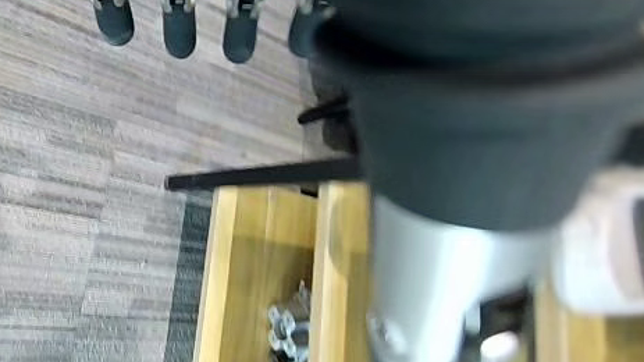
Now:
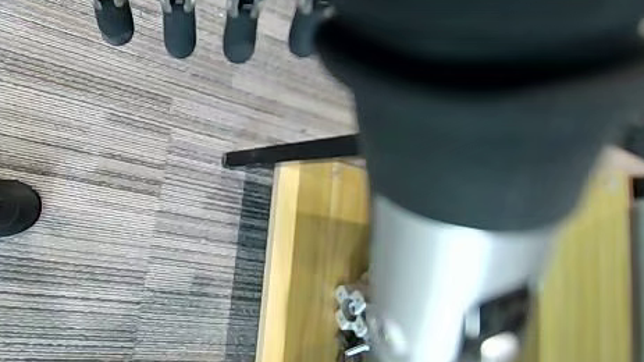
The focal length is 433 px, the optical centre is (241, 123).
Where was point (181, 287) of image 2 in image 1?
[119, 311]
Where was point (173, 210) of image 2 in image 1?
[113, 234]
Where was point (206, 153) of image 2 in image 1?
[148, 176]
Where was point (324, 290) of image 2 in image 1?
[258, 310]
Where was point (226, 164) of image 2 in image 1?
[167, 187]
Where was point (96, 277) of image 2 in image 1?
[30, 304]
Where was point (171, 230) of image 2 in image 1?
[111, 254]
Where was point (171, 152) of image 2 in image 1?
[114, 175]
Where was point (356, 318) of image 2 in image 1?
[287, 337]
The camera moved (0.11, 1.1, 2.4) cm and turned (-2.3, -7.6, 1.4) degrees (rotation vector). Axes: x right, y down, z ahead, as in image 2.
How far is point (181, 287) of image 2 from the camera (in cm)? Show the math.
Match in image 1: (119, 311)
Lens distortion: small
Corrected for the turn = (119, 311) rotated by (2.3, 7.6, -1.4) degrees = (185, 288)
Parallax in x = 185 - 181 = 4 px, too small to triangulate
Estimated depth ≈ 57.8 cm
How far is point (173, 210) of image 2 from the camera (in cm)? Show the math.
Match in image 1: (113, 234)
Lens distortion: small
Corrected for the turn = (113, 234) rotated by (2.3, 7.6, -1.4) degrees = (177, 215)
Parallax in y = 215 - 210 = 5 px, too small to triangulate
Estimated depth ≈ 58.3 cm
